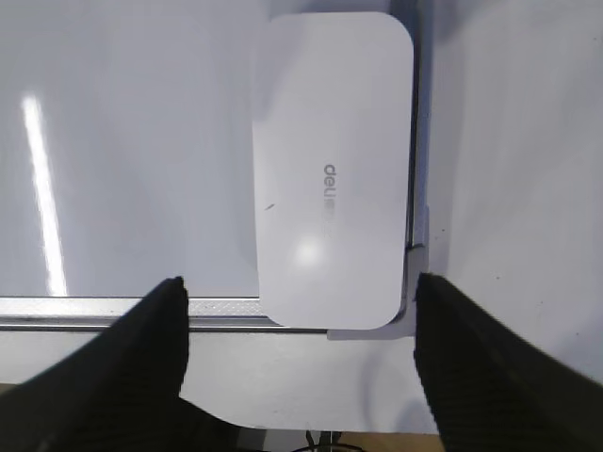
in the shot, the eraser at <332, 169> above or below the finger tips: above
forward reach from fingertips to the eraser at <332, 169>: 7.2 centimeters
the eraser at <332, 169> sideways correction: right 1.4 centimeters
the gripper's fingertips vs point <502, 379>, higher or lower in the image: higher
